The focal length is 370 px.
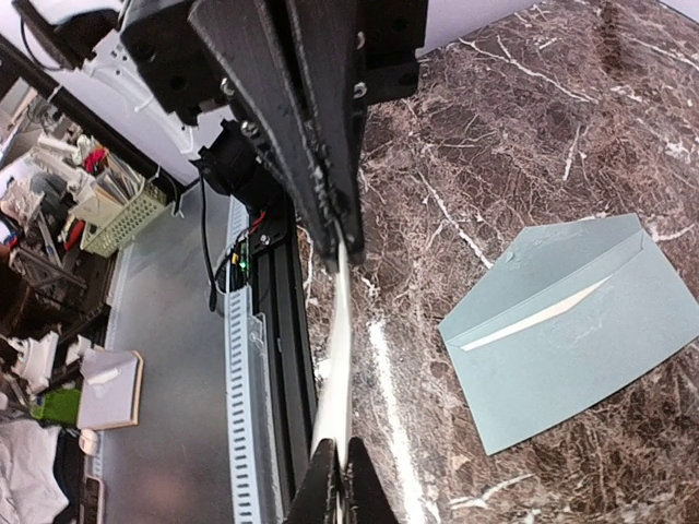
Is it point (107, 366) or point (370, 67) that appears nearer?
point (370, 67)

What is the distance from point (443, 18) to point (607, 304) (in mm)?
531

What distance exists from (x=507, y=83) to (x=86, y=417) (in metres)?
0.89

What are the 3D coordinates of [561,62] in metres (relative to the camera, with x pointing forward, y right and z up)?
(0.401, 0.306, 0.275)

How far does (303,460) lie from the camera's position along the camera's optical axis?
0.34 m

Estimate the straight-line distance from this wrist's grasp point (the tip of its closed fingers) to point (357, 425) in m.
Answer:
0.26

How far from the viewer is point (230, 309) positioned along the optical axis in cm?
49.3

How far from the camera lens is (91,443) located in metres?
0.51

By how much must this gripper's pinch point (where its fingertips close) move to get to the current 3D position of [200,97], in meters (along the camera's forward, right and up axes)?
(0.029, -0.052, 0.113)

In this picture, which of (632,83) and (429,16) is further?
(429,16)

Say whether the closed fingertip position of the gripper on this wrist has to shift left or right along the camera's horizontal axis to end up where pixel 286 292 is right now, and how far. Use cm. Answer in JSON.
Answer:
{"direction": "left", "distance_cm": 6.5}

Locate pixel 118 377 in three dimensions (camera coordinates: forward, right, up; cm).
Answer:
(55.0, -38.1, -19.7)

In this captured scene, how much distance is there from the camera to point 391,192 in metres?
0.45

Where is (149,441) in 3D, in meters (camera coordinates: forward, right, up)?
(0.459, -0.279, -0.262)

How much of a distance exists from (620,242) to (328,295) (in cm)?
30.9

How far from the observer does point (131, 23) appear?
0.264ft

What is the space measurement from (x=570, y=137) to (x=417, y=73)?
1.065 feet

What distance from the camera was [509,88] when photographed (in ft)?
1.40

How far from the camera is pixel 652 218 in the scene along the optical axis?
0.861 ft

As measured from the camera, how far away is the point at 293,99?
79mm

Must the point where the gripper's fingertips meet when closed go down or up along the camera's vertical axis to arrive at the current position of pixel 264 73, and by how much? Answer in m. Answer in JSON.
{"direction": "up", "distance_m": 0.096}

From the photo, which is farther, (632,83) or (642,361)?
(632,83)

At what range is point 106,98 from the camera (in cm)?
56.5

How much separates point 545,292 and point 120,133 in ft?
2.49

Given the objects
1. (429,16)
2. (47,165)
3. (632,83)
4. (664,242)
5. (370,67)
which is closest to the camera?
(370,67)

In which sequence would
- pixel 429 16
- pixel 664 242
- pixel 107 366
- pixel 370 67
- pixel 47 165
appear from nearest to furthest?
1. pixel 370 67
2. pixel 664 242
3. pixel 429 16
4. pixel 107 366
5. pixel 47 165

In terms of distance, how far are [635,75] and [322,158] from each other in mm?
501
